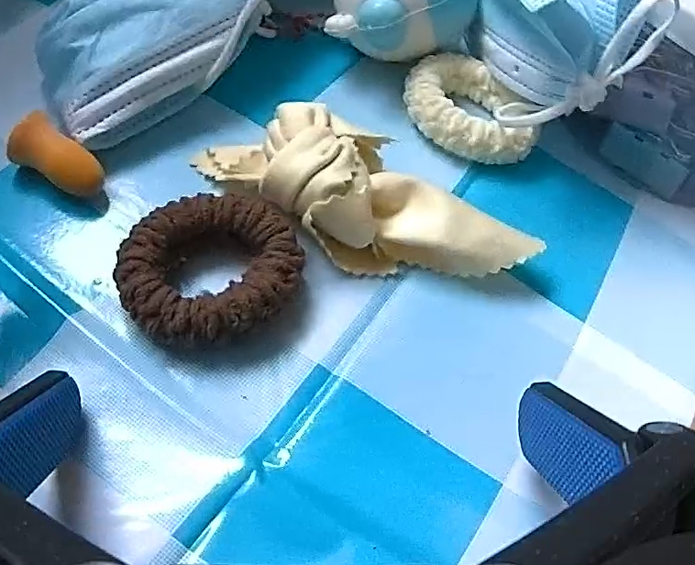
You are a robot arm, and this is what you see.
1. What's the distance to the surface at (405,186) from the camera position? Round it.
19 cm
